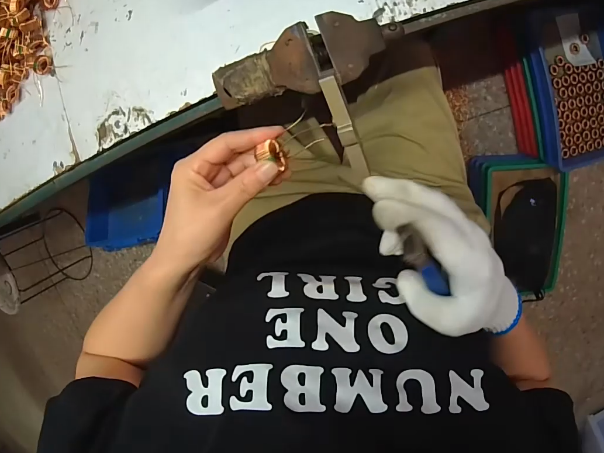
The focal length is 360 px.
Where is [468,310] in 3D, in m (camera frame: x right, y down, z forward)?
(0.118, 0.063, 0.234)

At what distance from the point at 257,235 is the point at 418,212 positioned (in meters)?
0.309

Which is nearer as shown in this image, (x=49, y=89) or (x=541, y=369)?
(x=541, y=369)

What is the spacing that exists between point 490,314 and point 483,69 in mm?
992

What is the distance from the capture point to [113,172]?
1.094 meters

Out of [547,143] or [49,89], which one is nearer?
[49,89]

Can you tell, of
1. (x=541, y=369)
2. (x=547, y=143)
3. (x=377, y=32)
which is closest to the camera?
(x=377, y=32)

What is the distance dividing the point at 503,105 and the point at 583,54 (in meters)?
0.318

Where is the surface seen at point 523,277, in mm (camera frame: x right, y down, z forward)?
(608, 159, 855)

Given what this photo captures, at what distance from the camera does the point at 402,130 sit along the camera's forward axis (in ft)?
1.552

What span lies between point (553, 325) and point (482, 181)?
0.775 m

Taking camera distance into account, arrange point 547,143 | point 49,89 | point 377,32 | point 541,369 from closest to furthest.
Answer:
point 377,32
point 541,369
point 49,89
point 547,143

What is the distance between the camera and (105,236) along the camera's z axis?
1047mm

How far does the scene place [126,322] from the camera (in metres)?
0.302

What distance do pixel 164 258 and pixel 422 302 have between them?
0.643 ft

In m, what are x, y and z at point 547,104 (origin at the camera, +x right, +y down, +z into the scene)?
(0.562, -0.253, 0.641)

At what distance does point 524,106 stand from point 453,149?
19.91 inches

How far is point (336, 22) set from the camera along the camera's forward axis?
0.216 metres

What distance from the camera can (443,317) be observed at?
0.238m

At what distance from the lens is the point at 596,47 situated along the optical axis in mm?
569

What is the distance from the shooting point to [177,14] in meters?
0.315

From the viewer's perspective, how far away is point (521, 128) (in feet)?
2.752
